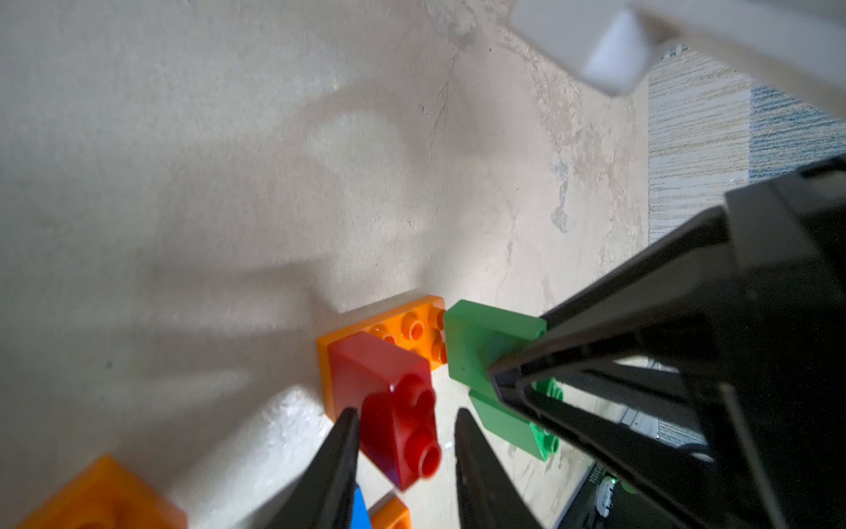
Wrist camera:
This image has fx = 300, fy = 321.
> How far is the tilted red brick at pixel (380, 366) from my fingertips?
2.3 centimetres.
